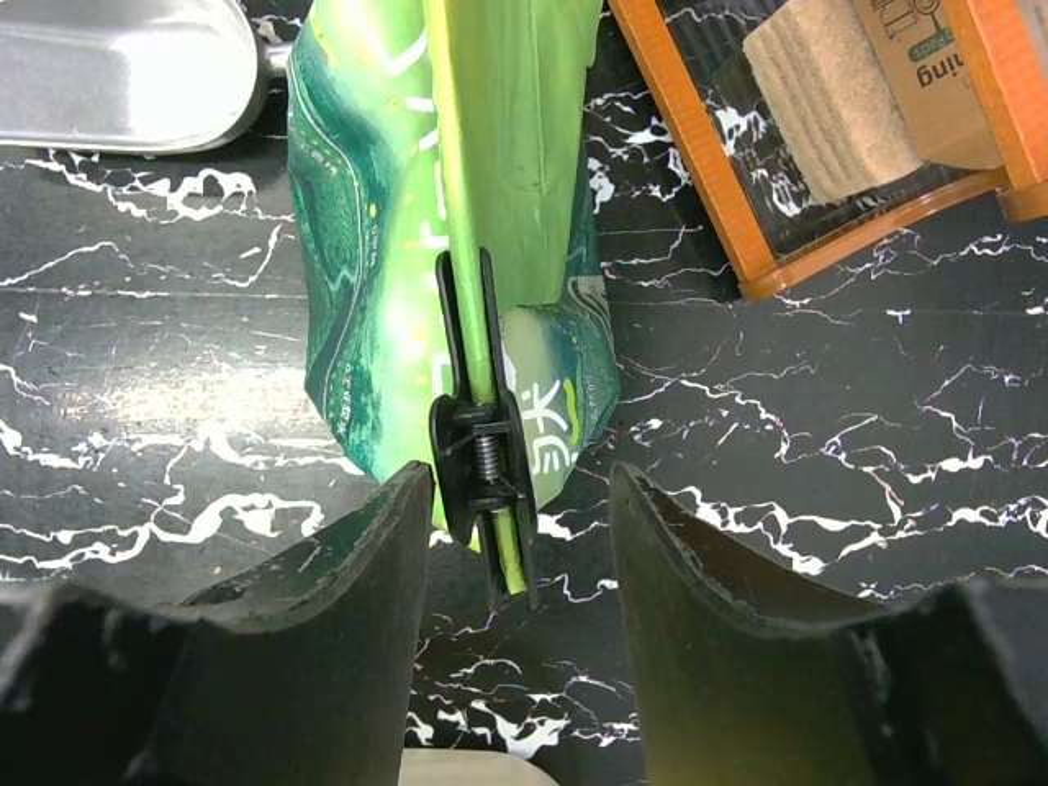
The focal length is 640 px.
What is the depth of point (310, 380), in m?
0.26
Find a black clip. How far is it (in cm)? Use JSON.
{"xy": [478, 438], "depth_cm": 15.3}
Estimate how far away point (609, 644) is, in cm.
37.4
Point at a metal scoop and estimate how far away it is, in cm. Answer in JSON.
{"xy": [158, 77], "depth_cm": 31.4}
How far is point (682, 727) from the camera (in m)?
0.08
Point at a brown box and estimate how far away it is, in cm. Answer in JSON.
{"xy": [911, 33], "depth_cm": 29.4}
